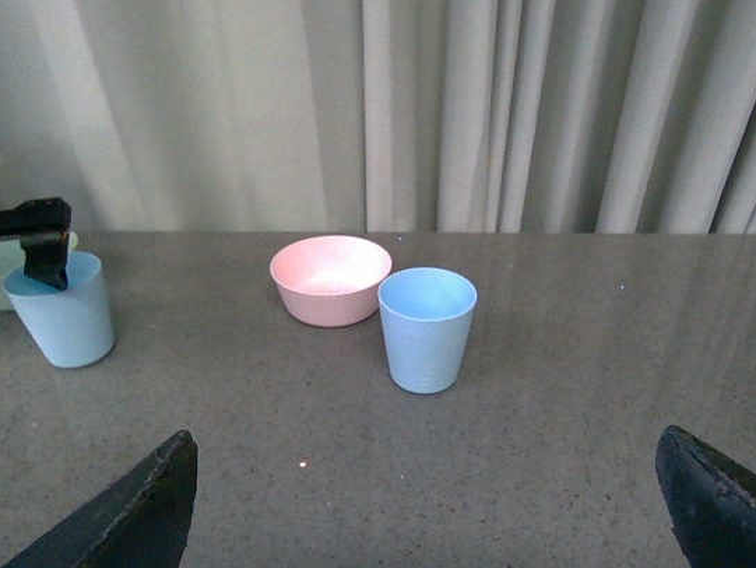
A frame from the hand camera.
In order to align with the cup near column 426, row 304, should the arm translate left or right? right
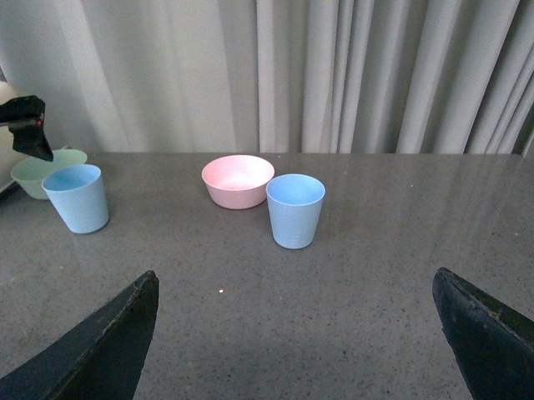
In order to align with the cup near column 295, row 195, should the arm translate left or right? right
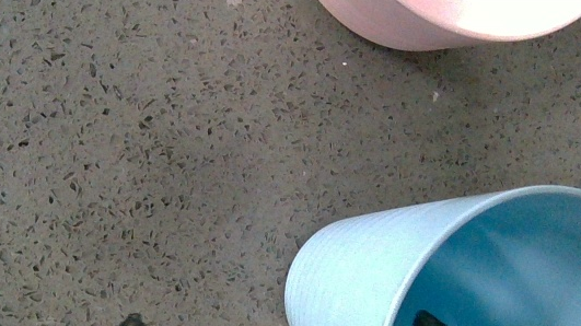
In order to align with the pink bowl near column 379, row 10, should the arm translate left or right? right
